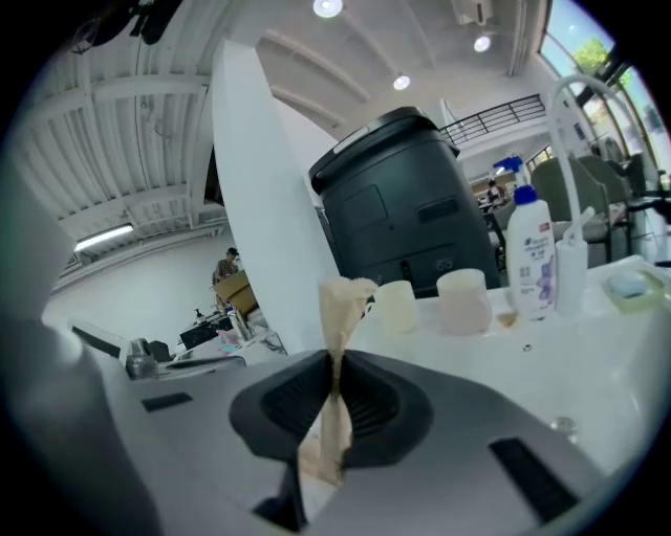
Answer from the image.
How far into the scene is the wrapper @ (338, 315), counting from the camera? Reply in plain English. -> I'd estimate 4.1 inches.
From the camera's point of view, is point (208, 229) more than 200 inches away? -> no
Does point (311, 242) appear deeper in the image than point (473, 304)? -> yes
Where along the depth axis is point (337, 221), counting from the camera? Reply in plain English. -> Roughly 23.4 inches.
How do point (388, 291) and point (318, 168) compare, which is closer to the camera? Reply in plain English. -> Point (388, 291), it seems.
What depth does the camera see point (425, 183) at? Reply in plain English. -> About 15.4 inches.
